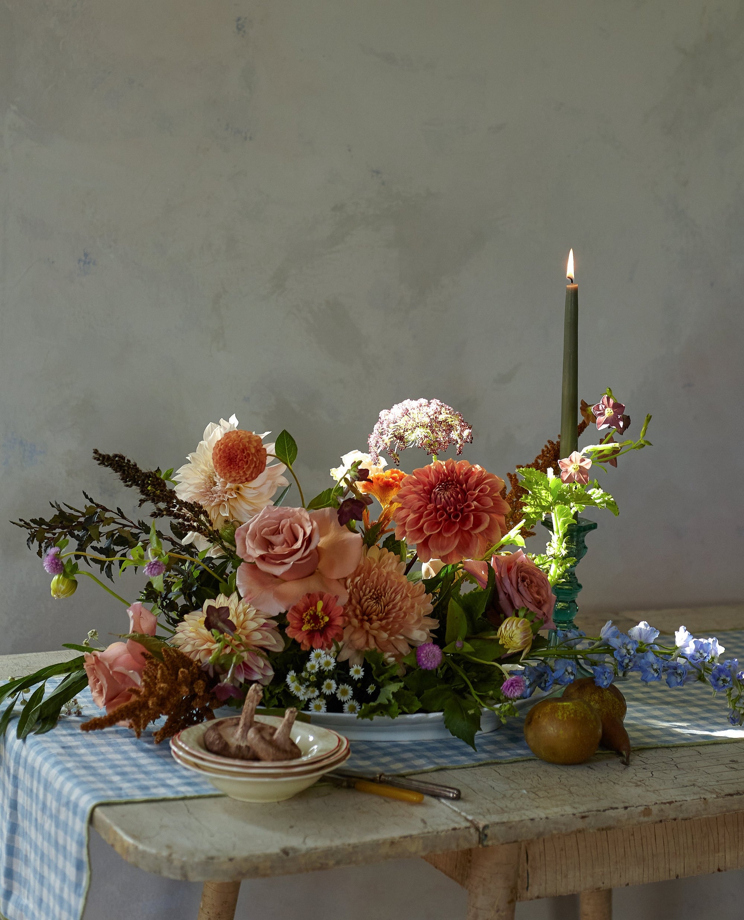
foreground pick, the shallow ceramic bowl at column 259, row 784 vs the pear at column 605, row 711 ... the shallow ceramic bowl
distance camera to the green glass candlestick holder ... 1.69 meters
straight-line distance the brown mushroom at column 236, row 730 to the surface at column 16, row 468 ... 0.93 meters
